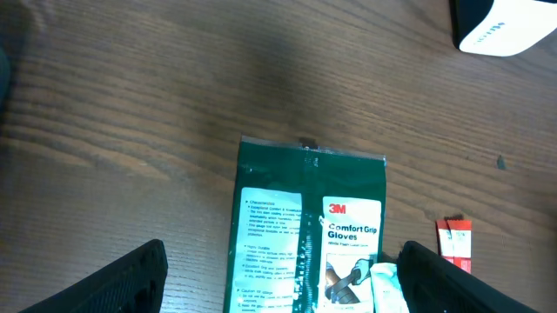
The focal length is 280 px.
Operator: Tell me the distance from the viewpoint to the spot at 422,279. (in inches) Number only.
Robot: 3.2
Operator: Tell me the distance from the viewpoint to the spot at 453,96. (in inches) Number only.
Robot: 12.2
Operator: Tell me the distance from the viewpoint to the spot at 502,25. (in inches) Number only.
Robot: 11.3
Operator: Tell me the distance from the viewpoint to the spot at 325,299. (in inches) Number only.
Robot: 8.9
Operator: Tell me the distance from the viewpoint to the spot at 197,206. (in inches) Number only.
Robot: 9.1
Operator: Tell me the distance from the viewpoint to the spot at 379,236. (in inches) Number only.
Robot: 9.9
